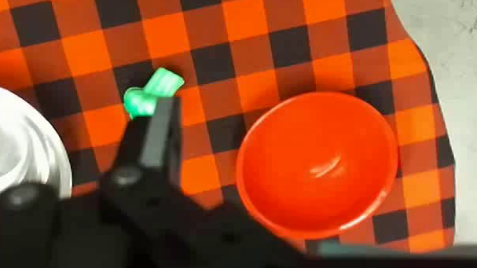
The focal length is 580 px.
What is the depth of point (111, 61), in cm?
57.8
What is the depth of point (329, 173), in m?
0.602
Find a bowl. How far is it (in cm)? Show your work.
Position in the image: (317, 163)
Edge pixels: (236, 165), (397, 165)
Apparent size = 397 − 236 = 161 px
True size ≈ 15.9 cm
Distance from the camera = focal length × true size / apparent size = 580 × 15.9 / 161 = 57.3 cm
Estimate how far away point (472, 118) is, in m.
1.367
